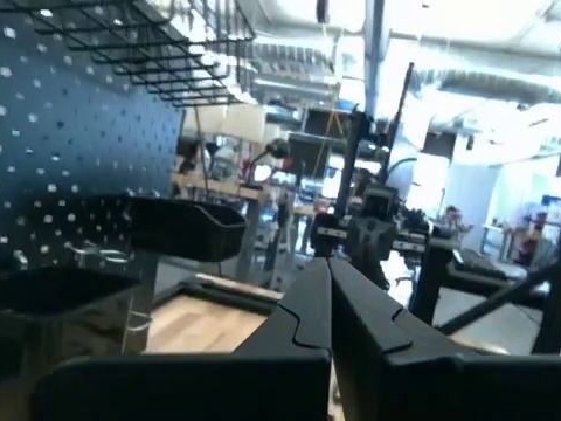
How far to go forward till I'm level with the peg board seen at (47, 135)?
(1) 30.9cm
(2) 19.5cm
(2) 19.5cm
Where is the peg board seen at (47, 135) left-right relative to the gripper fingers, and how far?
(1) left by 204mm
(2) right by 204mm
(1) left by 204mm
